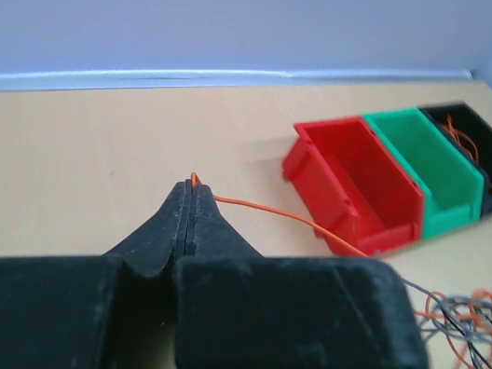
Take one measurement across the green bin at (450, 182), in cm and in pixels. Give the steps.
Physical span ≈ 18.4 cm
Opposite edges: (405, 110), (462, 226)
Span in the image = √((462 − 405)² + (226 − 110)²) = 129 px
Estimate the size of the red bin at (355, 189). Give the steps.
Physical span ≈ 19.6 cm
Opposite edges: (301, 123), (401, 246)
Span in the image = √((401 − 301)² + (246 − 123)²) = 159 px
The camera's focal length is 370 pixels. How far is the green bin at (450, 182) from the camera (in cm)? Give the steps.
Depth = focal length × physical span / span in the image = 370 × 18.4 / 129 = 52.8 cm
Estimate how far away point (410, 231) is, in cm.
45.3
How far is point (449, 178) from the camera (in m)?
0.526
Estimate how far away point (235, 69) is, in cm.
65.9
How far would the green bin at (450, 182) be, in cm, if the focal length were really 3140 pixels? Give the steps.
Depth = focal length × physical span / span in the image = 3140 × 18.4 / 129 = 447.9 cm
